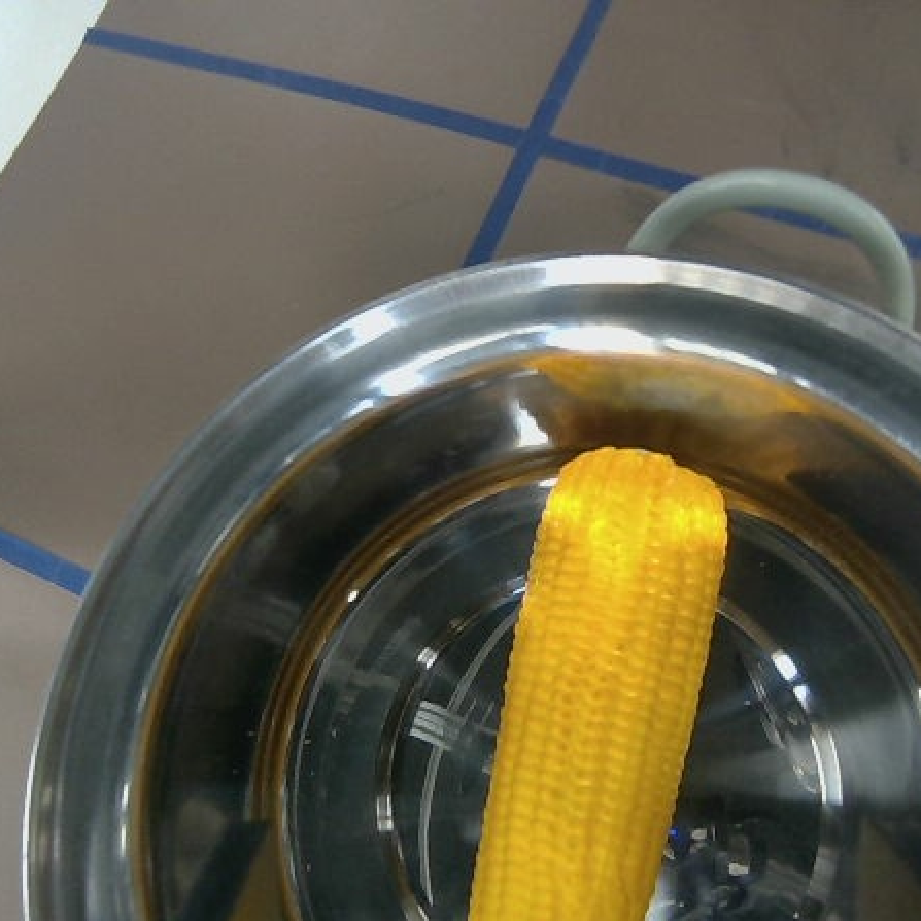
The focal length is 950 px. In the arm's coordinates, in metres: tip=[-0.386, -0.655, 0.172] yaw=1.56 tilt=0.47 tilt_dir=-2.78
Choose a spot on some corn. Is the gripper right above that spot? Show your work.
Corn: pixel (610, 650)
Spot straight below the gripper: (593, 833)
Gap right in the image ≈ 0.007 m
Gap up in the image ≈ 0.043 m
Image right, in the arm's axes = (cos(yaw), sin(yaw)) = (cos(1.56), sin(1.56)) = (0.011, 1.000)
Image up, in the arm's axes = (-sin(yaw), cos(yaw)) = (-1.000, 0.011)
Move = gap right × image right + gap up × image up = 0.007 × (0.011, 1.000) + 0.043 × (-1.000, 0.011) = (-0.043, 0.007) m
Goal = tip + move = (-0.386, -0.655) + (-0.043, 0.007) = (-0.429, -0.648) m
Distance to move = √((-0.043)² + 0.007²) = 0.044 m
Lined up (within 0.02 m)? 0.044 ≥ 0.02, so no
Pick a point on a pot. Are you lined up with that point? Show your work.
Pot: pixel (285, 658)
Spot straight below the gripper: (593, 833)
Gap right in the image ≈ -0.087 m
Gap up in the image ≈ 0.047 m
Image right, in the arm's axes = (cos(yaw), sin(yaw)) = (cos(1.56), sin(1.56)) = (0.011, 1.000)
Image up, in the arm's axes = (-sin(yaw), cos(yaw)) = (-1.000, 0.011)
Move = gap right × image right + gap up × image up = -0.087 × (0.011, 1.000) + 0.047 × (-1.000, 0.011) = (-0.048, -0.086) m
Goal = tip + move = (-0.386, -0.655) + (-0.048, -0.086) = (-0.434, -0.741) m
Distance to move = √((-0.048)² + (-0.086)²) = 0.098 m
Lined up (within 0.02 m)? 0.098 ≥ 0.02, so no
